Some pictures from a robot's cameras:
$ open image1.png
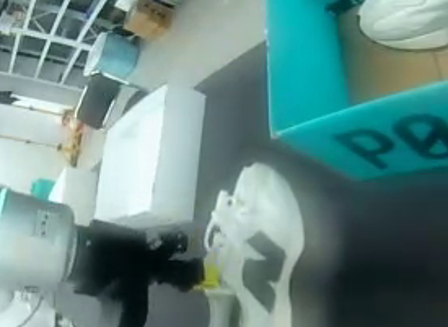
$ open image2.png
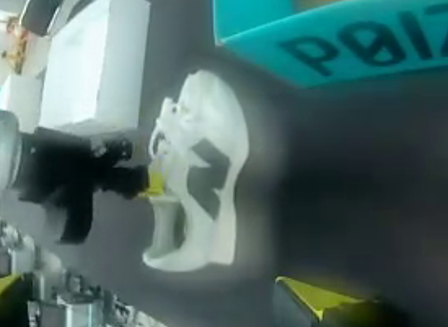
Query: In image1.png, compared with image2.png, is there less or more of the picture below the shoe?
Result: less
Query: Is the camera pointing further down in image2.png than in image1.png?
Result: yes
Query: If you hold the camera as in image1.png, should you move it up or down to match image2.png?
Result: down
